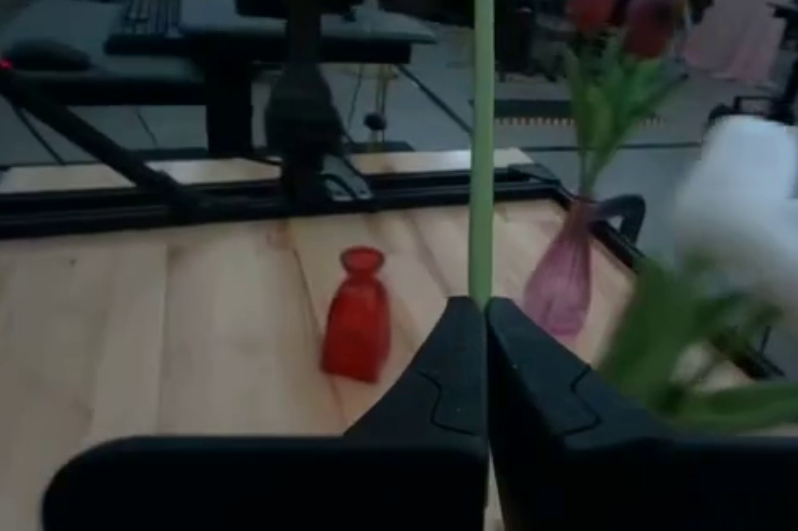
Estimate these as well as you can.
the red vase seen at (359, 319) longest visible dimension - 11 cm
nearest to cam (the red vase seen at (359, 319)|the maroon tulip seen at (650, 16)) - the maroon tulip
the red vase seen at (359, 319) physical width - 5 cm
est. distance the red vase seen at (359, 319) to the maroon tulip seen at (650, 16) - 31 cm
